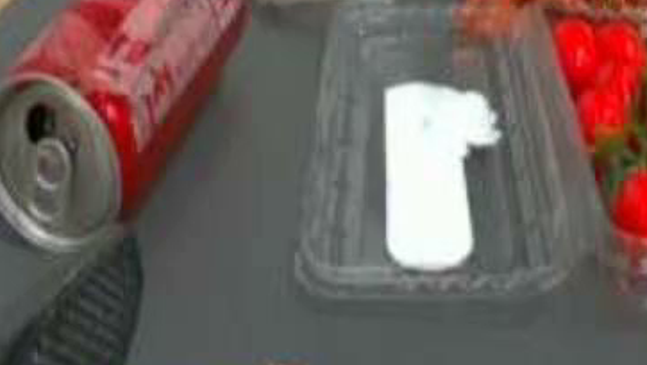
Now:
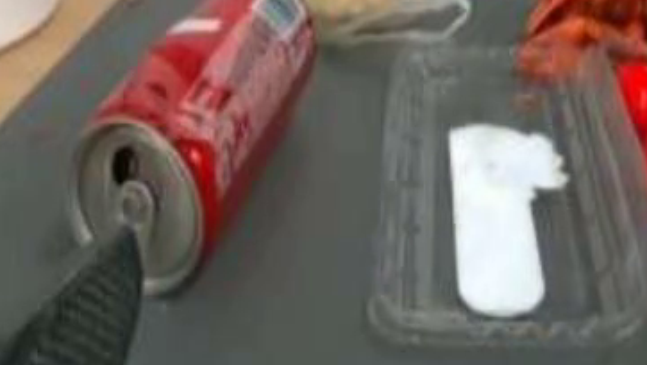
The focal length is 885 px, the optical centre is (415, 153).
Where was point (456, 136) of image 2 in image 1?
[392, 94]
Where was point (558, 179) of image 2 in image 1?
[492, 136]
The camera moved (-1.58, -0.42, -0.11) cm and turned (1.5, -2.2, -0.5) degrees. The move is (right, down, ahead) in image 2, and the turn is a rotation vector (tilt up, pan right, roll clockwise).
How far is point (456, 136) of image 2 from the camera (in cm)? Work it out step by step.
Match in image 1: (392, 94)
Lens distortion: small, but non-square pixels can throw off triangulation
Depth ≈ 45.5 cm
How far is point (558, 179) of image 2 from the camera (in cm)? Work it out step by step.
Match in image 1: (492, 136)
Lens distortion: small
Corrected for the turn = (492, 136) rotated by (-1.5, 2.2, 0.5) degrees = (526, 160)
Shift in x = 526 − 558 = -32 px
Pixels from centre = 526 − 415 = 111 px
Depth = (focal length × move right − pixels from centre × move ahead) / shift = (885 × (-1.58) − 111 × (-0.11)) / (-32) = (-1398.3 − (-12.21)) / (-32) = -1386.09 / (-32) = 43.3 cm
